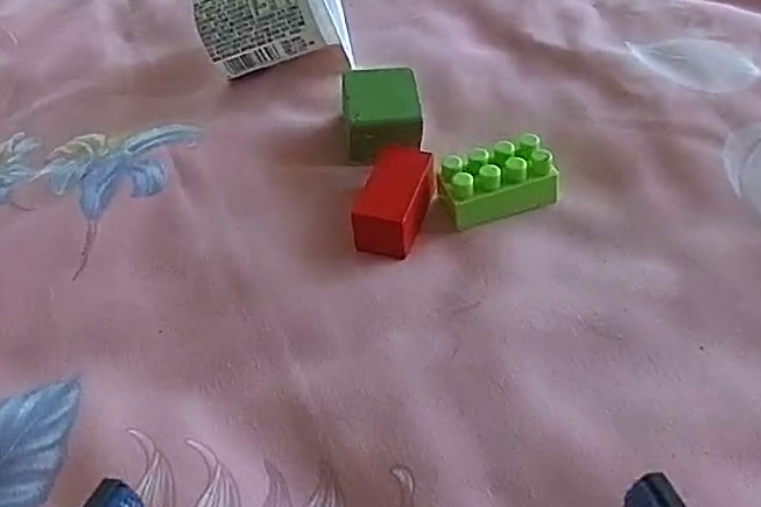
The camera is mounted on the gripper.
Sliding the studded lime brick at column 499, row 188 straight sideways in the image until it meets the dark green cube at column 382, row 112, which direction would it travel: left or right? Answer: left
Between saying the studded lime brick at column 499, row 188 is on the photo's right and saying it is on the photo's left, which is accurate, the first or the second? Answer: the first
